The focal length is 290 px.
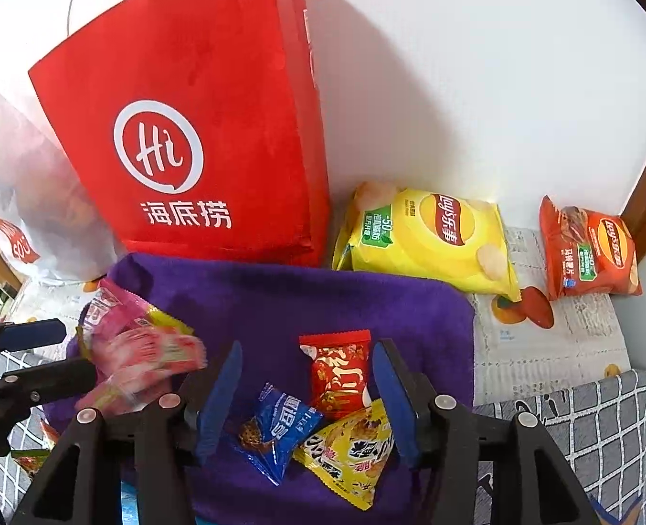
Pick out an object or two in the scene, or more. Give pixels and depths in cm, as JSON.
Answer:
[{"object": "blue packet", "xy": [278, 431], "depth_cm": 17.2}, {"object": "red packet", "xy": [340, 369], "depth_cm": 20.1}, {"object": "yellow packet", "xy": [349, 456], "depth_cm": 13.9}, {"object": "pink-white strawberry snack pack", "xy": [149, 354], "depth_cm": 17.4}, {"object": "purple towel", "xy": [301, 298], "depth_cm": 25.5}]

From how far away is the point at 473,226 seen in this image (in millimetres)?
266

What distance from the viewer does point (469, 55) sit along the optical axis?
7.51 inches

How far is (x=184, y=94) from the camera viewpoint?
5.68 inches

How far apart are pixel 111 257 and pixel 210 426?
32.5 cm

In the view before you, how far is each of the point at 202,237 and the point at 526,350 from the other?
318 millimetres

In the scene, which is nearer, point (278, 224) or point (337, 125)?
point (278, 224)

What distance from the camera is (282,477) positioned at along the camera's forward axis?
156 millimetres

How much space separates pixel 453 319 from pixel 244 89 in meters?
0.216

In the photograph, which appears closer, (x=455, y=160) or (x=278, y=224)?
(x=278, y=224)

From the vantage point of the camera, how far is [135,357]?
0.554 feet

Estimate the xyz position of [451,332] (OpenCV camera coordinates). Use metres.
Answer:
(0.100, 0.053, 0.209)

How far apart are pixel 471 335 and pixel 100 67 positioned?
33.7cm

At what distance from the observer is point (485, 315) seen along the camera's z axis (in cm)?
24.9

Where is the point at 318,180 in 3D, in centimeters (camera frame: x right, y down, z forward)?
(-0.4, -6.7, 23.5)

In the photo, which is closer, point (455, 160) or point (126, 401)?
point (126, 401)

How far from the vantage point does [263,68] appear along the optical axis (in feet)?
0.423

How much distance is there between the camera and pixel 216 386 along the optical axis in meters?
0.082
